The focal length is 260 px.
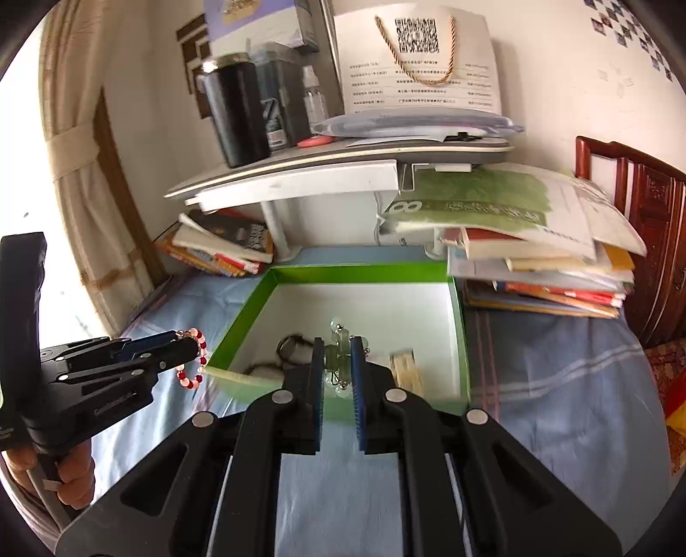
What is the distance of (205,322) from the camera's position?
1.455 feet

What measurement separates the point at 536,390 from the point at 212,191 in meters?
0.45

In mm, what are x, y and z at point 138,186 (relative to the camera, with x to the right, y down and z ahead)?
(-491, -227, 479)

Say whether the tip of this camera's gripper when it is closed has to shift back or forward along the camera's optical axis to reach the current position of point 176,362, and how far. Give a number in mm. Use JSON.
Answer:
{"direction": "forward", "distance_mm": 20}

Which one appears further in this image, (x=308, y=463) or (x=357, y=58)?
(x=357, y=58)

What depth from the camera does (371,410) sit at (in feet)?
0.24

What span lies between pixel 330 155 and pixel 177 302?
487 millimetres

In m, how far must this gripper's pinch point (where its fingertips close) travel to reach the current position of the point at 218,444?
0.08

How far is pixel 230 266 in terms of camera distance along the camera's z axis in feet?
1.76

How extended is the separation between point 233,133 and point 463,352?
0.36 metres

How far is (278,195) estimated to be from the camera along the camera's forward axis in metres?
0.26

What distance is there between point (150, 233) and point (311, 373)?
0.65 meters

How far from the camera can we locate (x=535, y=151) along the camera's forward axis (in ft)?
1.22

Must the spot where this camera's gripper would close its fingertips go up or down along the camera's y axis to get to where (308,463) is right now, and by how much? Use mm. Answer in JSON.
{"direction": "down", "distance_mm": 155}

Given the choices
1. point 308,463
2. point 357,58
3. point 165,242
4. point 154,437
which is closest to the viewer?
point 308,463

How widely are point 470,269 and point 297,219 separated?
1.397ft

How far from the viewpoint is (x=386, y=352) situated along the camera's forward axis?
32.7 centimetres

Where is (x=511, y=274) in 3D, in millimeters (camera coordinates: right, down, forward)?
(215, -5, 280)

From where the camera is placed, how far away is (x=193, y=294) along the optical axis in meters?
0.53

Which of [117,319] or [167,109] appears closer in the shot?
[117,319]

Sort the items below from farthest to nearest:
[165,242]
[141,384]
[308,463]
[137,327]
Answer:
[165,242]
[137,327]
[308,463]
[141,384]

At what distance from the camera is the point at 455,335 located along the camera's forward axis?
277mm

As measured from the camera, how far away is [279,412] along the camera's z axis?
69mm

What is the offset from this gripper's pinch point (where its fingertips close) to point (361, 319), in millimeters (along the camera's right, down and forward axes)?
(32, 23, 253)

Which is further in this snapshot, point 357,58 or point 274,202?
point 274,202

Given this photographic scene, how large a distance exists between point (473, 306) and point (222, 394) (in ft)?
1.22

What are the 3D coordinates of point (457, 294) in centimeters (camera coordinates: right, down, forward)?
(13.8, 1.9, 28.8)
